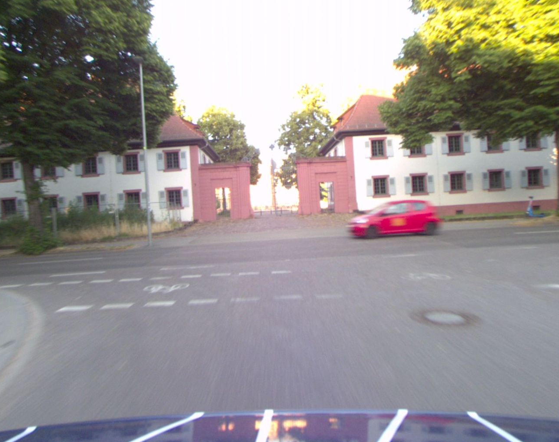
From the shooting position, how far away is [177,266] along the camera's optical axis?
11.9 metres

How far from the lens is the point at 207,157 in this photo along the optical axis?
35.5 metres

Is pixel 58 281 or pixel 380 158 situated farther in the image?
pixel 380 158

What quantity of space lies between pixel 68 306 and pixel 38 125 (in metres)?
13.7

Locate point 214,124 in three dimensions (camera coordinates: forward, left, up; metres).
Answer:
(46.52, 7.74, 11.47)

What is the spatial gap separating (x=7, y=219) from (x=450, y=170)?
32.0 m

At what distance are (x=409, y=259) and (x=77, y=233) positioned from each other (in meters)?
19.5

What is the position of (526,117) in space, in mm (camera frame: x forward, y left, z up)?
(18657, -11520, 4819)

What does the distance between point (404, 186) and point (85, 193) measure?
24782 mm

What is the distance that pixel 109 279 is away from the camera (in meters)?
10.1

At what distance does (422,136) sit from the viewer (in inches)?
796

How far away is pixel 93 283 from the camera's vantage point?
9.56 m

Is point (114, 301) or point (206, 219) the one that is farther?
point (206, 219)

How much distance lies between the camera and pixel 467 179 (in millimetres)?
31313

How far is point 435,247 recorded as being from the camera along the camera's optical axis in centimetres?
1287

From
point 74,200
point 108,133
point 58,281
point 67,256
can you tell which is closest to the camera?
point 58,281

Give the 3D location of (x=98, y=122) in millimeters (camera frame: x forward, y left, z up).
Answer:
(18548, 8632, 4682)

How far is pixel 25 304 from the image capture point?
765cm

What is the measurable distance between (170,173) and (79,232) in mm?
8910

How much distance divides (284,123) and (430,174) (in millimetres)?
23172

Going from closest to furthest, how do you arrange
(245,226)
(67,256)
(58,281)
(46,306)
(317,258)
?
(46,306)
(58,281)
(317,258)
(67,256)
(245,226)

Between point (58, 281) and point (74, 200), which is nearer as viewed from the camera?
point (58, 281)

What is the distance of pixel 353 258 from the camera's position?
12.0 metres
